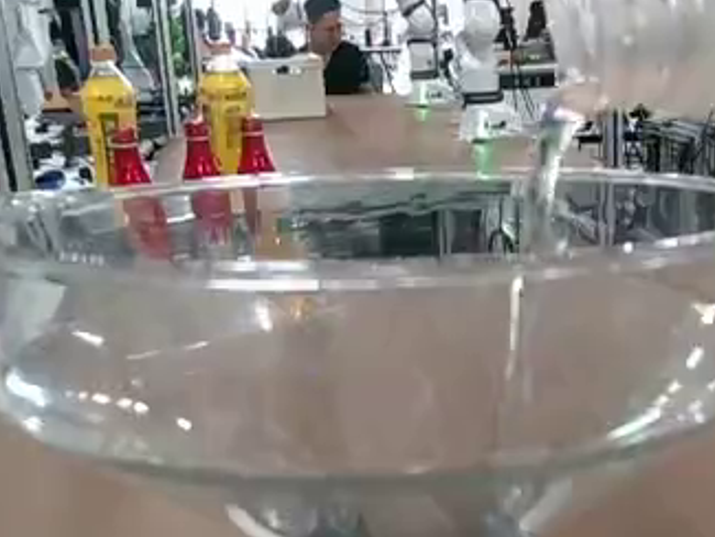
Query: distance from camera to the funnel at column 379, row 326 in cm? Roughly is fine. Leave out the unit.
Result: 9
Query: distance from camera to point column 548, row 133 in cm? Roughly is fine. Leave out the unit.
Result: 20
Query: distance from camera to point column 502, row 216 in cm? Roughly is fine. Leave out the unit.
Result: 20
Query: distance from camera to point column 493, row 384 in cm? Roughly is fine. Leave out the unit.
Result: 9
Query: distance from camera to point column 139, row 461 in cm? Roughly is fine. Leave out the unit.
Result: 10
